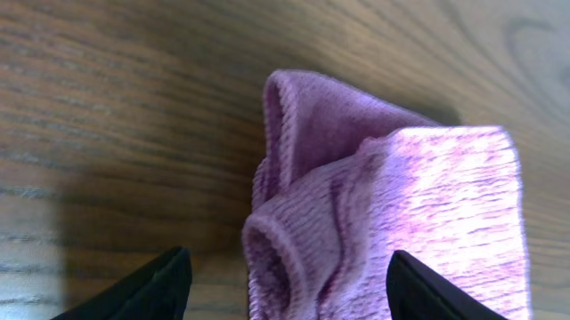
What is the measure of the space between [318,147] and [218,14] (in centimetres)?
7.0

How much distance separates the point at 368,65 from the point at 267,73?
0.200 feet

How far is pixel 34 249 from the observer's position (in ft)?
0.282

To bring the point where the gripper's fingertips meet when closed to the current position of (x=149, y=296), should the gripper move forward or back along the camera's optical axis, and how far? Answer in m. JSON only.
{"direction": "back", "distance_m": 0.026}

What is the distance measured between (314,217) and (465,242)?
0.285 feet

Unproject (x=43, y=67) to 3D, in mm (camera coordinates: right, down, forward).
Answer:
(-77, -30, 90)

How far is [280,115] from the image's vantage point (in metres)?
0.095

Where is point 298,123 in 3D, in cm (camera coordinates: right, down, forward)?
(0.3, -1.2, 9.5)

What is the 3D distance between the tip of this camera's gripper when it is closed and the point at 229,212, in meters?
0.032

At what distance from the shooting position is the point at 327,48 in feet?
0.471

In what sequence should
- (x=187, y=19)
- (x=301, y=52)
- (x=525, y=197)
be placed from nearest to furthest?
1. (x=187, y=19)
2. (x=301, y=52)
3. (x=525, y=197)

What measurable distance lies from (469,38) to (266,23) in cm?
16.1

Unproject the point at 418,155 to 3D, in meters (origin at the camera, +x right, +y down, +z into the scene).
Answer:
(0.051, -0.002, 0.113)

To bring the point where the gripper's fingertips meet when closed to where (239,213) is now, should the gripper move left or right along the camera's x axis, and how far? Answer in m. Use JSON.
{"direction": "left", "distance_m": 0.019}

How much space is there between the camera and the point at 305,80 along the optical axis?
0.097 m

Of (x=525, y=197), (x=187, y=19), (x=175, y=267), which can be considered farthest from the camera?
(x=525, y=197)

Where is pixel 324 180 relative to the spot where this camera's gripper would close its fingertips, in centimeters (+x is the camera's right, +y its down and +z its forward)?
(1.3, -2.7, 0.1)

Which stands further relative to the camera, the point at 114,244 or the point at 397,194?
the point at 397,194

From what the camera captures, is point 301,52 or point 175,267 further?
point 301,52

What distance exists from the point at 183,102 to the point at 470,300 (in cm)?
10.6

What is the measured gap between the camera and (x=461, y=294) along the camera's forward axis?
0.212 ft

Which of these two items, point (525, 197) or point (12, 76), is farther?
point (525, 197)

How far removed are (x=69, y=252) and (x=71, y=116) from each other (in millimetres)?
43

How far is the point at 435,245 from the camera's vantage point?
12.8 cm

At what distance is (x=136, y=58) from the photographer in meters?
0.103

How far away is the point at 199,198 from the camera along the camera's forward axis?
109 mm

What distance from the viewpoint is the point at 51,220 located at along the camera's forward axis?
0.289ft
